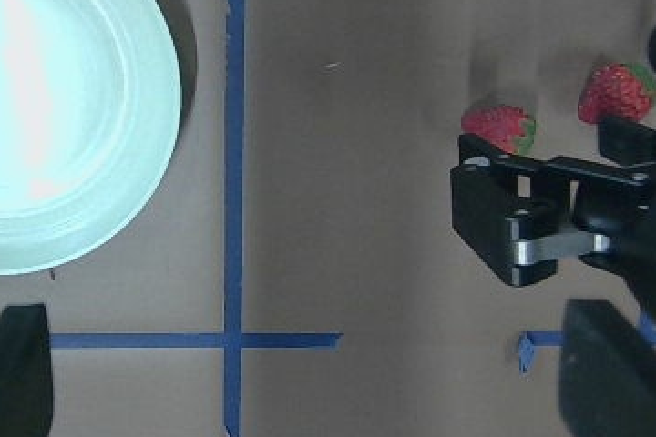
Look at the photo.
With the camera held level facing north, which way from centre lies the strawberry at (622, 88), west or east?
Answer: east
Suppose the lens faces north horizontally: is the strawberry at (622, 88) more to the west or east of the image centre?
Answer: east
